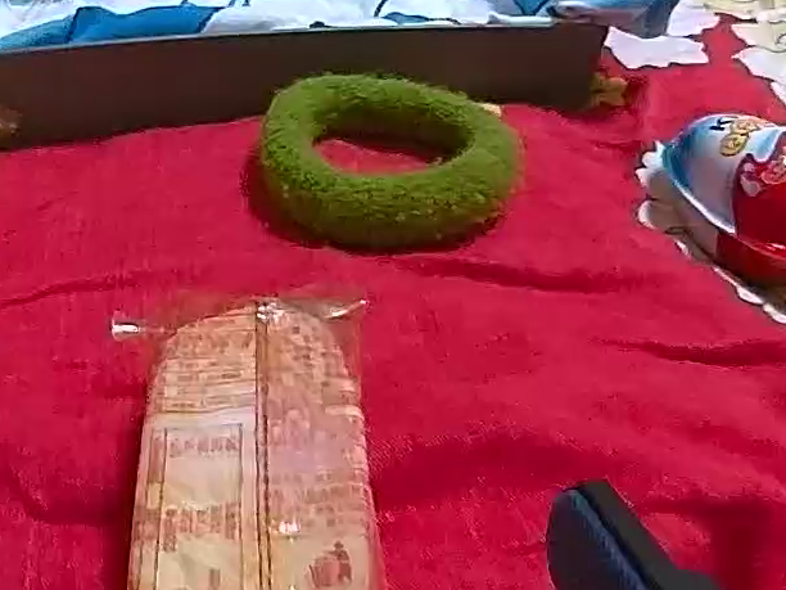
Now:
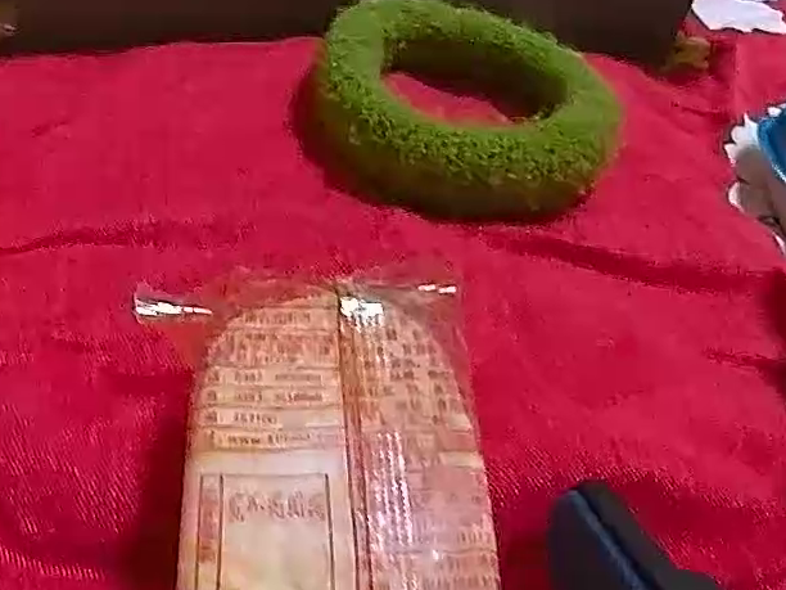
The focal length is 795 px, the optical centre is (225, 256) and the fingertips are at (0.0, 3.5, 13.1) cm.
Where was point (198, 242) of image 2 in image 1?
[166, 284]
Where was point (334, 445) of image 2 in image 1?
[248, 405]
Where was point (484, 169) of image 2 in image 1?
[392, 208]
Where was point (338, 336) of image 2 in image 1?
[256, 333]
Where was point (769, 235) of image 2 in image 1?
[671, 242]
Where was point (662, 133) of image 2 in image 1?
[571, 165]
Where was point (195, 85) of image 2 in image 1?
[165, 163]
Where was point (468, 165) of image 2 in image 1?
[377, 206]
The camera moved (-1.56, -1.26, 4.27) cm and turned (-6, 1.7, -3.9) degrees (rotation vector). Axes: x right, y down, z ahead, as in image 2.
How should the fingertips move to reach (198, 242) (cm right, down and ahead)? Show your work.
Same point in image 1: (166, 284)
Lens distortion: small
Corrected for the turn = (166, 284) rotated by (6, -1.7, 3.9) degrees = (143, 196)
Disparity in x = 143 - 198 = -55 px
Pixels from centre = 143 - 225 = -82 px
Depth = (focal length × move right - pixels from centre × move ahead) / disparity = (795 × (-1.56) - (-82) × 4.27) / (-55) = (-1240.2 - (-350.14)) / (-55) = -890.06 / (-55) = 16.2 cm
Right of the camera = (x - centre x) × depth / focal length = (198 - 225) × 16.2 / 795 = -0.6 cm
Down from the camera = (y - centre y) × depth / focal length = (242 - 256) × 16.2 / 795 = -0.3 cm
From the fingertips = (right, down, depth) - fingertips = (-0.6, -0.3, 16.2) - (0.0, 3.5, 13.1) = (-0.6, -3.8, 3.1) cm
Between the fingers? no
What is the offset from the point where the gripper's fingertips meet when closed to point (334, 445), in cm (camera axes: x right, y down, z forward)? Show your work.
Same point in image 1: (248, 405)
Lens distortion: small
Corrected for the turn = (248, 405) rotated by (6, -1.7, 3.9) degrees = (217, 321)
Disparity in y = 321 - 445 = -124 px
Pixels from centre = 321 - 256 = 65 px
Depth = (focal length × move down - pixels from centre × move ahead) / disparity = (795 × (-1.26) - 65 × 4.27) / (-124) = (-1001.7 - 277.55) / (-124) = -1279.25 / (-124) = 10.3 cm
Right of the camera = (x - centre x) × depth / focal length = (334 - 225) × 10.3 / 795 = 1.4 cm
Down from the camera = (y - centre y) × depth / focal length = (445 - 256) × 10.3 / 795 = 2.4 cm
From the fingertips = (right, down, depth) - fingertips = (1.4, 2.4, 10.3) - (0.0, 3.5, 13.1) = (1.4, -1.1, -2.8) cm
Between the fingers? maybe
